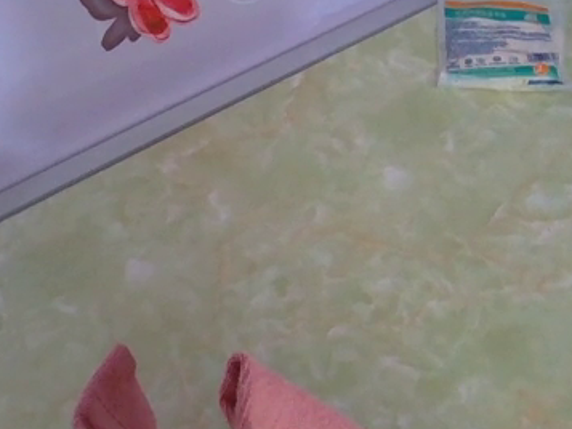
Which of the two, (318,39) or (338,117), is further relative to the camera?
(318,39)

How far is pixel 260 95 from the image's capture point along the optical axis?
0.48 meters

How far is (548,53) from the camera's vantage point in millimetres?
478

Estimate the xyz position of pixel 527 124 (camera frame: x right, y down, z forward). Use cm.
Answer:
(17.1, -6.4, 46.3)

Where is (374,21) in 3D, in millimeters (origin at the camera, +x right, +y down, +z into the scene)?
(70, -155, 519)

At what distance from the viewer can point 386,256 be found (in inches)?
16.05

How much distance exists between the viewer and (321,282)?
398 mm

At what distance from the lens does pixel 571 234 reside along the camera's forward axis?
0.42 m

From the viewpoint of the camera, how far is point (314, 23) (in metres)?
0.52

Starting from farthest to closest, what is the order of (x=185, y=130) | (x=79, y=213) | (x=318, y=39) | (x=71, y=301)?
(x=318, y=39) → (x=185, y=130) → (x=79, y=213) → (x=71, y=301)

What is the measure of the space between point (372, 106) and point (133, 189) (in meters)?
0.18

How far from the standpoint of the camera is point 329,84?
19.00 inches

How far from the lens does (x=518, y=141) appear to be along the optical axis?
17.91 inches

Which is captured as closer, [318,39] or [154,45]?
[154,45]

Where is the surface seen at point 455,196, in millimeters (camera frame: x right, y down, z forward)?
(113, -12, 431)

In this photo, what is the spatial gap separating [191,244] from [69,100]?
0.13 meters

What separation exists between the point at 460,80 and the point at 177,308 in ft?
0.87

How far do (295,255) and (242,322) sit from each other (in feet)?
0.19

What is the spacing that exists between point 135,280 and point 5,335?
0.09 meters

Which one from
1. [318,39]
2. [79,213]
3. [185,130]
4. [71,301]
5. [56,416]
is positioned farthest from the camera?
[318,39]

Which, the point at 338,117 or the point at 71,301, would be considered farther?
the point at 338,117

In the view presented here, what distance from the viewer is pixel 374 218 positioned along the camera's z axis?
0.42m

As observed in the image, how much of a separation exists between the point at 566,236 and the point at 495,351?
0.10 metres
